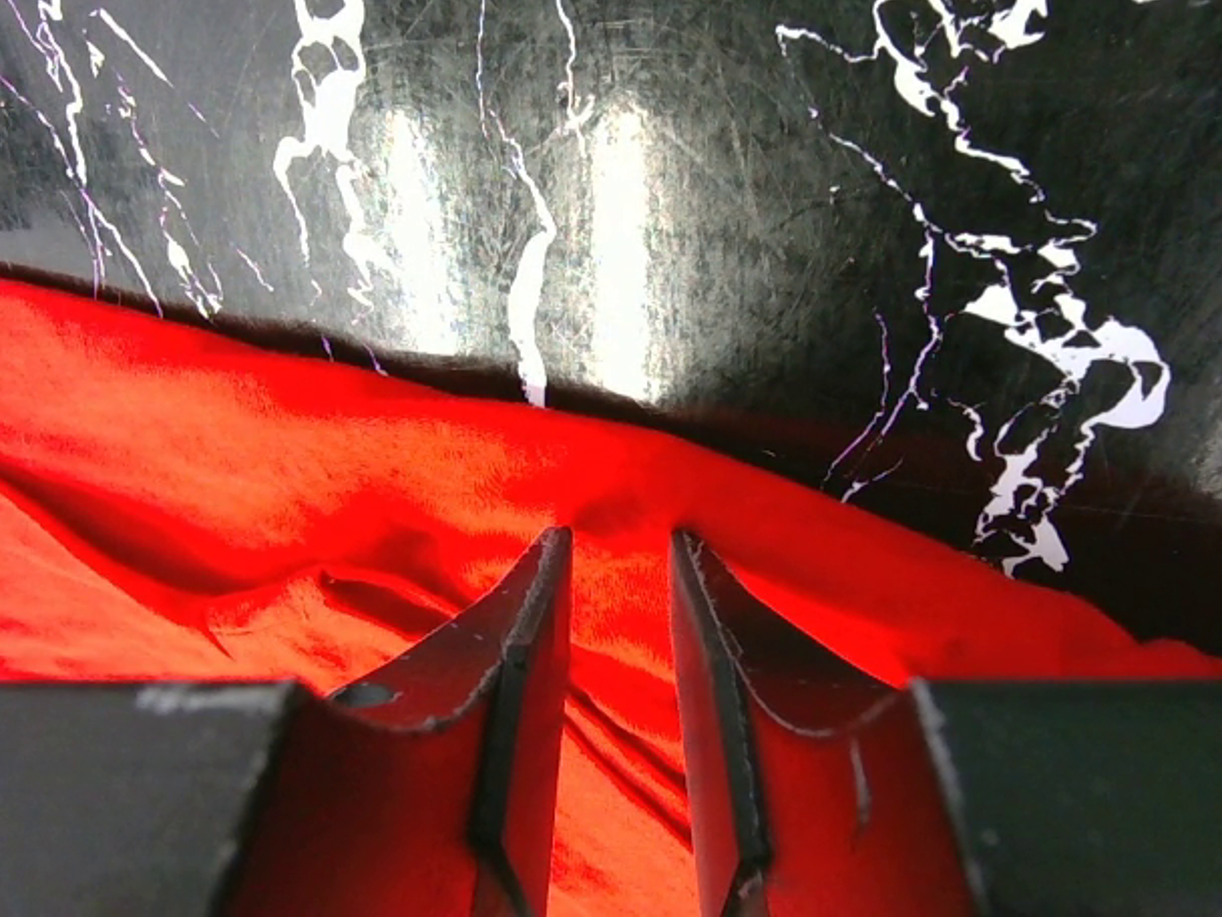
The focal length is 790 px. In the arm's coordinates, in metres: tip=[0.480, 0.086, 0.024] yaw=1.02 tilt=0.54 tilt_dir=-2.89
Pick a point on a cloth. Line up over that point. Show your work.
Cloth: pixel (206, 505)
Going straight down, the gripper lands at: (627, 532)
Error right in the image ≈ -0.128 m
Error up in the image ≈ -0.030 m, ignoring height (the point only appears above the landing spot because of the viewpoint)
Image right, in the arm's axes = (cos(yaw), sin(yaw)) = (cos(1.02), sin(1.02)) = (0.523, 0.852)
Image up, in the arm's axes = (-sin(yaw), cos(yaw)) = (-0.852, 0.523)
Move = error right * image right + error up * image up = -0.128 * (0.523, 0.852) + (-0.030) * (-0.852, 0.523) = (-0.041, -0.125) m
New position = tip + move = (0.480, 0.086) + (-0.041, -0.125) = (0.439, -0.039) m
Distance to move = sqrt((-0.041)^2 + (-0.125)^2) = 0.132 m
Lined up already (within 0.02 m)? 0.132 >= 0.02, so no
